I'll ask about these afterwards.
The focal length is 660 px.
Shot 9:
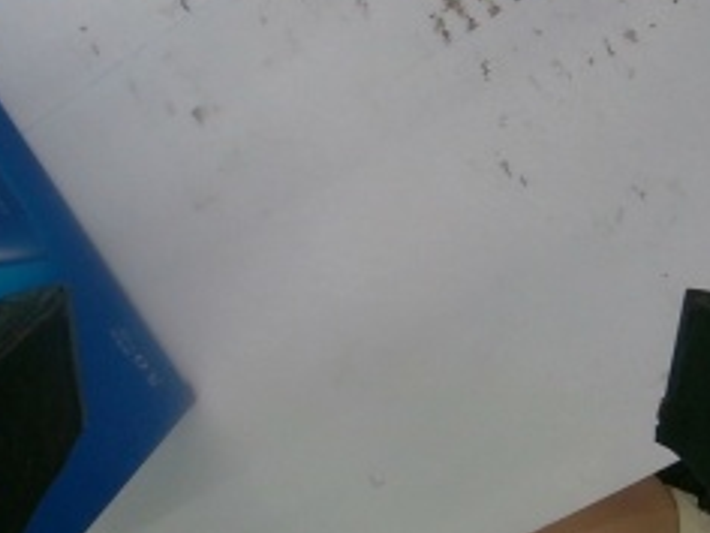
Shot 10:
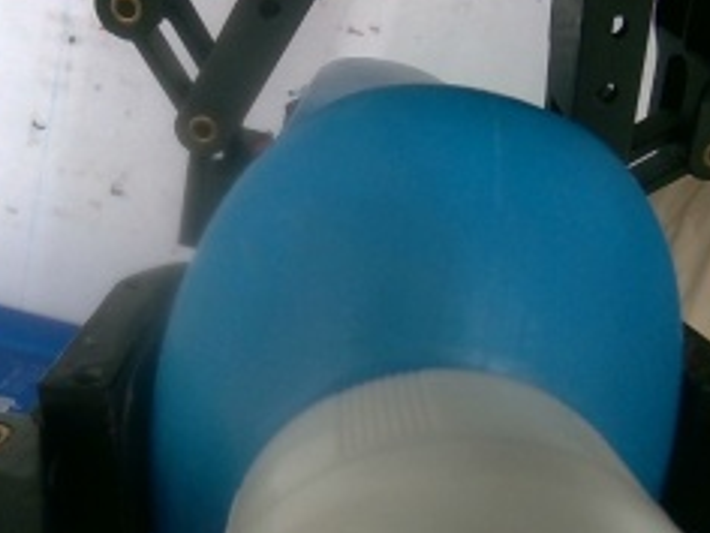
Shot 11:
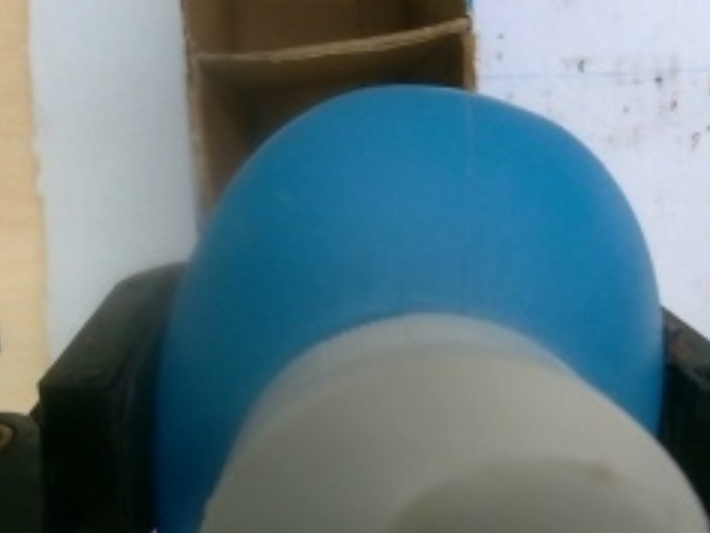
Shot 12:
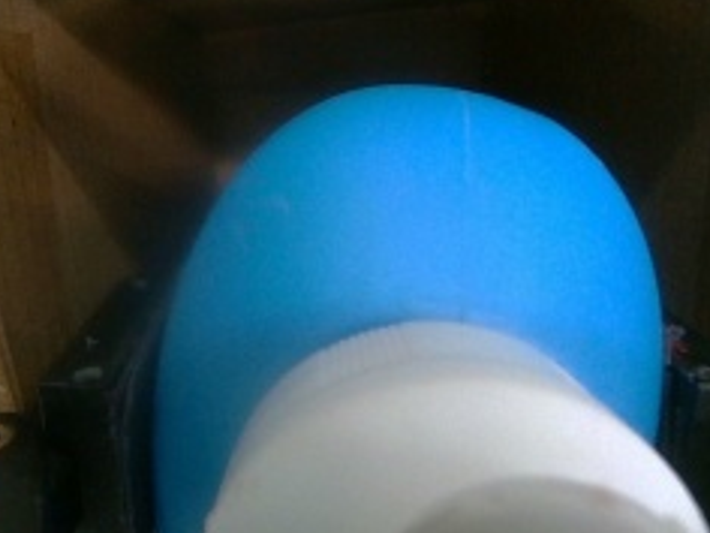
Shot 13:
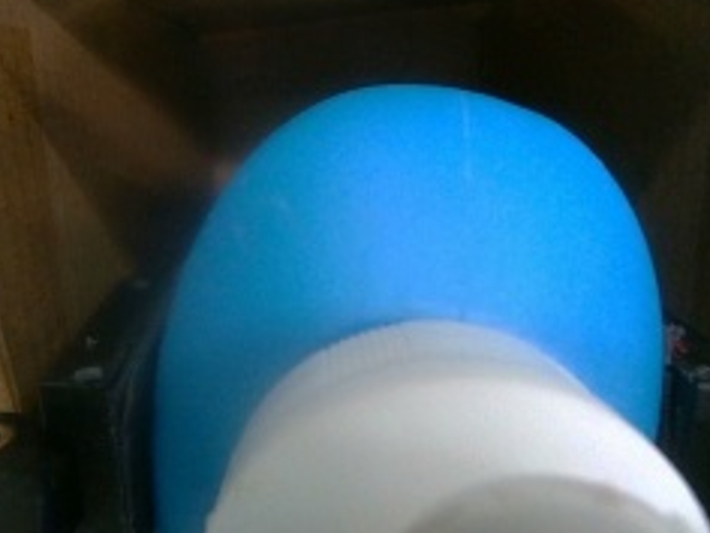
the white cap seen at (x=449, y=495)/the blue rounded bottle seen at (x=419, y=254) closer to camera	white cap
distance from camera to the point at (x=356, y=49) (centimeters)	22.4
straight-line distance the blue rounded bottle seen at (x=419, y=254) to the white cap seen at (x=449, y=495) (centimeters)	3.0
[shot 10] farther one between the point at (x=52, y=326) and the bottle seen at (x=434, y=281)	point at (x=52, y=326)
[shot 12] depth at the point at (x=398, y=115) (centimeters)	7.6
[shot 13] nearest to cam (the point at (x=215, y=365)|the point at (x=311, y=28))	point at (x=215, y=365)
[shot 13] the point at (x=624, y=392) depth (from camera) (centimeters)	7.9
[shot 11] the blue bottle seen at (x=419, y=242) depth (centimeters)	7.3
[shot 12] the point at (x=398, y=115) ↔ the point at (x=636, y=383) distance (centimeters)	4.2
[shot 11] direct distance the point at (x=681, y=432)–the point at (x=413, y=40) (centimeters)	18.2
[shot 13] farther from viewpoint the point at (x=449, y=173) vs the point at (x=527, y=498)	point at (x=449, y=173)
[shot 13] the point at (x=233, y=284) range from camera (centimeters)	7.4
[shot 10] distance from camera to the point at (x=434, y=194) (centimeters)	7.0
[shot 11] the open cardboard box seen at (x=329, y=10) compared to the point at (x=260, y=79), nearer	point at (x=260, y=79)
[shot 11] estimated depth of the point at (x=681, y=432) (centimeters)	7.9
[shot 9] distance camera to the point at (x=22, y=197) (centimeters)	27.4
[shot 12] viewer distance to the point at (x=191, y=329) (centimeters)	7.6
